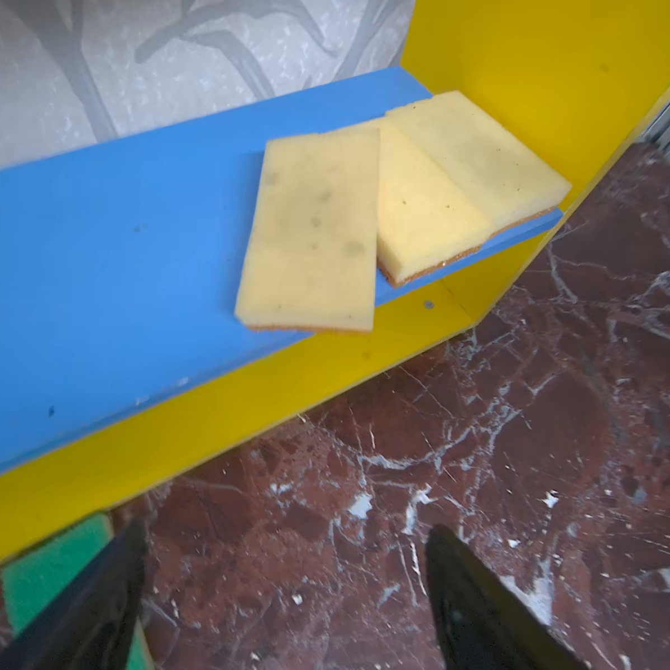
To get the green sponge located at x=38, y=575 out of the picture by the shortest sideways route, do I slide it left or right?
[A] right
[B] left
[B]
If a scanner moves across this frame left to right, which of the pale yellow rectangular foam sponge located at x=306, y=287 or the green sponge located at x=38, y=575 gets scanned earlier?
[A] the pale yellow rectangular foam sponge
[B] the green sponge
[B]
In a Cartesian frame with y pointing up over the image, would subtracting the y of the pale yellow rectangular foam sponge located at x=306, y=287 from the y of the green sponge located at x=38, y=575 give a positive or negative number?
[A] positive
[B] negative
[B]
